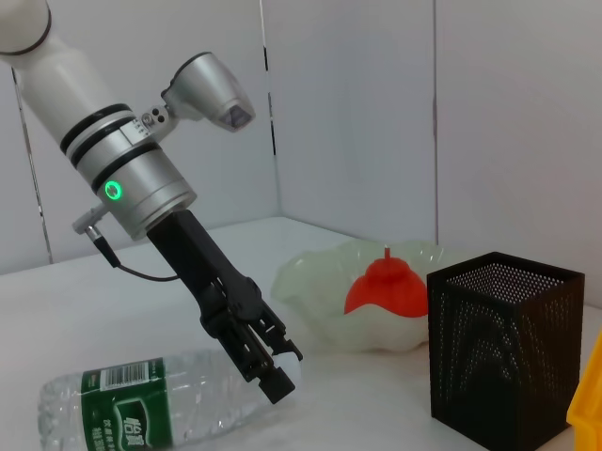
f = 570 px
Question: How far is the spot at pixel x=421, y=117 from me, looking through this camera?
Answer: 73.0 centimetres

Question: From the camera's viewpoint, is the spot at pixel x=414, y=416 closer in than the spot at pixel x=422, y=175? Yes or no?
Answer: yes

Question: Given the spot at pixel x=307, y=412 and the spot at pixel x=360, y=34, return the one closer to the camera.
Answer: the spot at pixel x=307, y=412

Question: Tell me how far into the scene the spot at pixel x=166, y=364 sits, measured from the camera.
Answer: 40.6 centimetres

Question: From the camera, how far is the spot at pixel x=165, y=194?
Answer: 38.7 centimetres

Question: Next, the distance between the spot at pixel x=360, y=34 and the spot at pixel x=307, y=412.
Answer: 55.2 centimetres

